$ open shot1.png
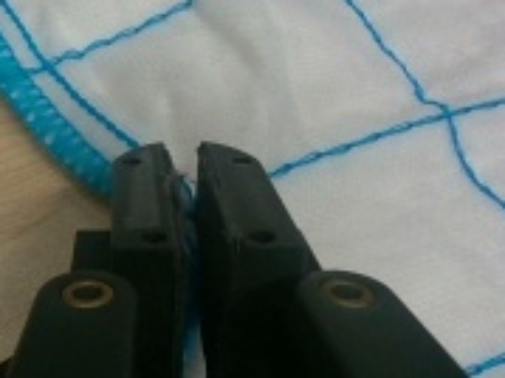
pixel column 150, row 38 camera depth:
13 cm
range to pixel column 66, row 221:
11 cm
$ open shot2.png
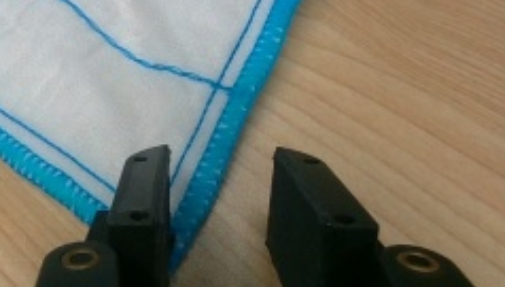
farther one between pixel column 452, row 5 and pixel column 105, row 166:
Pixel column 452, row 5
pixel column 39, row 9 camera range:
15 cm
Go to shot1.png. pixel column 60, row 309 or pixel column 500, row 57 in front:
Pixel column 60, row 309
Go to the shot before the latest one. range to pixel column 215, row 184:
9 cm
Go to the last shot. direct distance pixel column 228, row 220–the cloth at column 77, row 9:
9 cm
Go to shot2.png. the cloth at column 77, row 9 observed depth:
15 cm
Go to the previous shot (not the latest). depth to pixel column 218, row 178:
9 cm
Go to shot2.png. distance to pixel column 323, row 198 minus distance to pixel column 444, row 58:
-7 cm
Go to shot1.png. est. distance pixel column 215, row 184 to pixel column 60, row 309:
3 cm
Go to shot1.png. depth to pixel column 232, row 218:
8 cm
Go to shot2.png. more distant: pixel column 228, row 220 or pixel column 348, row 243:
Pixel column 228, row 220
